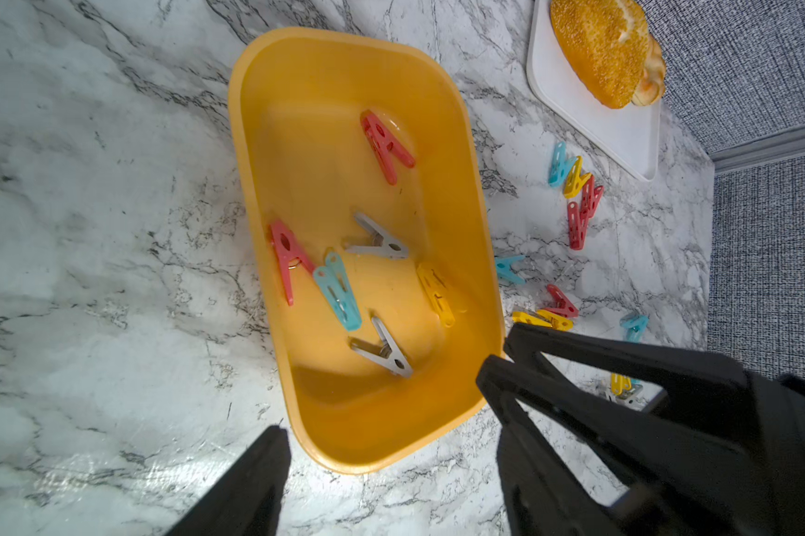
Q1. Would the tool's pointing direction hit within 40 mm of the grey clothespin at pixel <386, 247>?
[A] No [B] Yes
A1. [B] Yes

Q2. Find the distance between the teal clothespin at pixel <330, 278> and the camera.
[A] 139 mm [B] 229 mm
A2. [B] 229 mm

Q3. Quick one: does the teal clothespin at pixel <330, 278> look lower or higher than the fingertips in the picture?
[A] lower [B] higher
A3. [B] higher

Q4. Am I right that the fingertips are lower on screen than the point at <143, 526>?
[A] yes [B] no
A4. [B] no

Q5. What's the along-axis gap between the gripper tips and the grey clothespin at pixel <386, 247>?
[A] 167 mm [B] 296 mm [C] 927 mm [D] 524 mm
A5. [A] 167 mm

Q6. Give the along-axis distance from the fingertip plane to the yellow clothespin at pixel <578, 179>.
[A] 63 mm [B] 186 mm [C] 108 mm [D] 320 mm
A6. [D] 320 mm

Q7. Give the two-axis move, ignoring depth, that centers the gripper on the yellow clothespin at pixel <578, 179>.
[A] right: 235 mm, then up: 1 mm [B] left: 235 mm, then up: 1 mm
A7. [A] right: 235 mm, then up: 1 mm

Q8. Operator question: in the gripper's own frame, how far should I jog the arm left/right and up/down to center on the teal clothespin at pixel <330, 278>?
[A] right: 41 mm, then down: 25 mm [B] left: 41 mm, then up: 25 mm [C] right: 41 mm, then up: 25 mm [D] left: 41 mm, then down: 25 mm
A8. [D] left: 41 mm, then down: 25 mm

